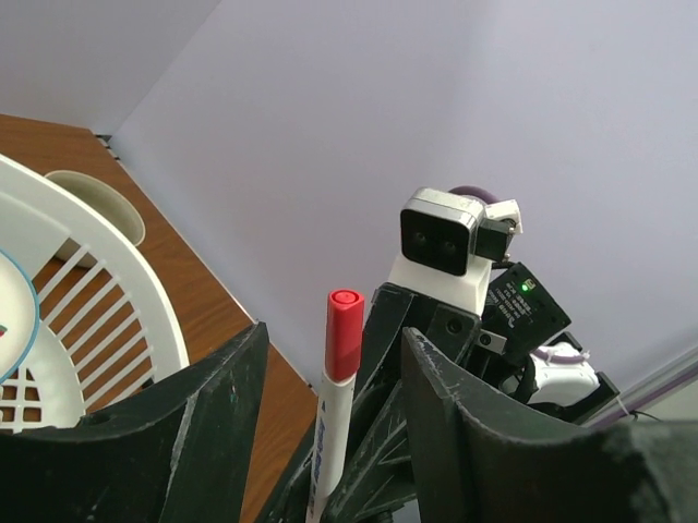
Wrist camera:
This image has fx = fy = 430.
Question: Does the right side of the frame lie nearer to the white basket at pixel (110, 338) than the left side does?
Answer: no

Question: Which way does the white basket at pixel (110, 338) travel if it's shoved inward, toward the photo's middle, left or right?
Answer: right

